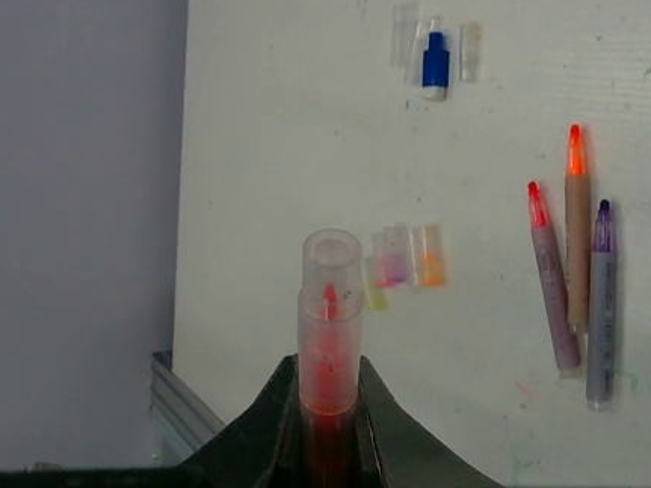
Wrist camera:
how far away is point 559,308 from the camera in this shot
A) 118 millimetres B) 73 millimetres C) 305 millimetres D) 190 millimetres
C
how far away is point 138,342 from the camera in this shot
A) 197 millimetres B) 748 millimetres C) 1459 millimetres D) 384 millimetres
B
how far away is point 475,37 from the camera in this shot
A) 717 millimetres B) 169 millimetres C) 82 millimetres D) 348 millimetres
D
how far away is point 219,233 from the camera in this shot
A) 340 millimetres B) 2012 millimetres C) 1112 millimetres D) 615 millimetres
D
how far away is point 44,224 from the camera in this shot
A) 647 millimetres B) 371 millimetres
A
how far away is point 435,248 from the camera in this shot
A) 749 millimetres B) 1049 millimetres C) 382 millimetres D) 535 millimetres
C
